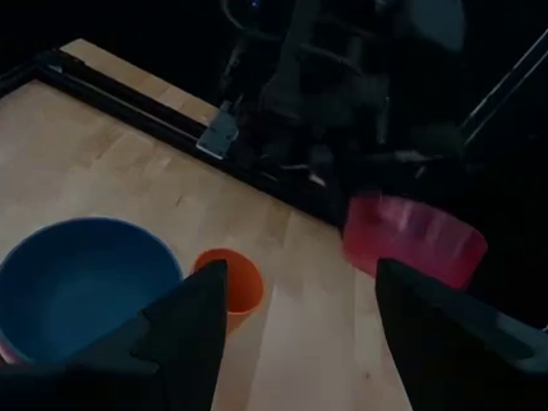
Q: Given the spot at column 429, row 365 and the spot at column 116, row 128, return the one farther from the camera.
A: the spot at column 116, row 128
Q: quick check: the spot at column 164, row 335 or the spot at column 38, row 232 closer to cam?
A: the spot at column 164, row 335
Q: Give the depth of the spot at column 90, row 250 relative to the camera. A rough figure will do.
A: ~389 millimetres
Q: How far is the spot at column 116, row 128 to the spot at column 38, row 232? A rough figure will do.
A: ~340 millimetres
Q: Is the separation between the spot at column 247, row 386 and the camera under 230 millimetres? Write 1 for yes and 0 for no.
A: 0
